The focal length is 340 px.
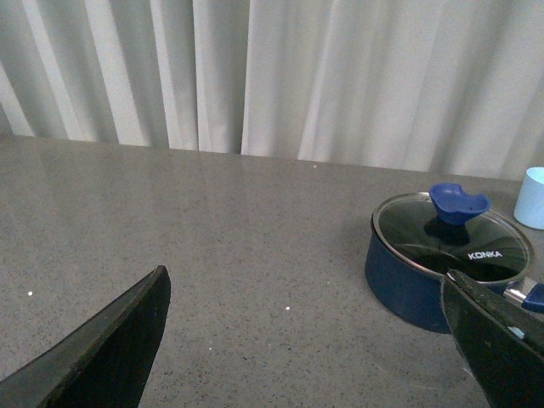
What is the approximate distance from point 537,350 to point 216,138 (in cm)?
72.7

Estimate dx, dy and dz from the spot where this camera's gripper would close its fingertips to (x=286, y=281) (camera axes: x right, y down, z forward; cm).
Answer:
(1.0, 7.2, 33.1)

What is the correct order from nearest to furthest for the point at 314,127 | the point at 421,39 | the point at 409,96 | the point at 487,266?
1. the point at 487,266
2. the point at 421,39
3. the point at 409,96
4. the point at 314,127

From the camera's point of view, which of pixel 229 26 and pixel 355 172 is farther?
pixel 355 172

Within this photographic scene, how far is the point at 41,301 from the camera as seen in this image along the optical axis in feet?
1.311

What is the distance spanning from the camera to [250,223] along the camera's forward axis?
546 mm

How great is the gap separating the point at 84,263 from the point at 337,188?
0.442 metres

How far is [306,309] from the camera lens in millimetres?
394

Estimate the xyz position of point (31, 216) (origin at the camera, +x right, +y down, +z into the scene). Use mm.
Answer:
(-395, 12, 553)

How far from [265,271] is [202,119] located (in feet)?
1.342

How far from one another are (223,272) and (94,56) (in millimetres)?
581

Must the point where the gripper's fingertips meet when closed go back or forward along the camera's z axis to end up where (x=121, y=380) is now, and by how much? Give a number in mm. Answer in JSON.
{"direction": "back", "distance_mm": 26}

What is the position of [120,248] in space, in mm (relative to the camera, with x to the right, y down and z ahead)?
(-217, 57, 486)

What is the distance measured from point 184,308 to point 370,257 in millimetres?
232

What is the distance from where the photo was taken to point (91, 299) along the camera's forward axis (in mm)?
403

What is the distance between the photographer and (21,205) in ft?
1.905

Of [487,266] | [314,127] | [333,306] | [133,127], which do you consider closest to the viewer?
[487,266]

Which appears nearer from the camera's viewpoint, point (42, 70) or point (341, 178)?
point (341, 178)

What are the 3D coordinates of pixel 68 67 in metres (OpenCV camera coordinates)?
(-0.433, -0.301, 0.716)

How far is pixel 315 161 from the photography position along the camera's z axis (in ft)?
2.484

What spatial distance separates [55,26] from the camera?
2.205ft

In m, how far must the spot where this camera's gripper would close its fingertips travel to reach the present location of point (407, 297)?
0.308

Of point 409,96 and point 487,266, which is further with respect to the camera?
point 409,96

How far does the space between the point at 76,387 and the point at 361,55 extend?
0.684 metres

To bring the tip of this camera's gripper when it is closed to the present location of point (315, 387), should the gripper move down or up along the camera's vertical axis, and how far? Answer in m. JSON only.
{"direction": "down", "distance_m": 0.146}

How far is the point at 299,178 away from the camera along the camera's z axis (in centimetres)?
69.0

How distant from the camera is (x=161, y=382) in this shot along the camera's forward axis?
315 millimetres
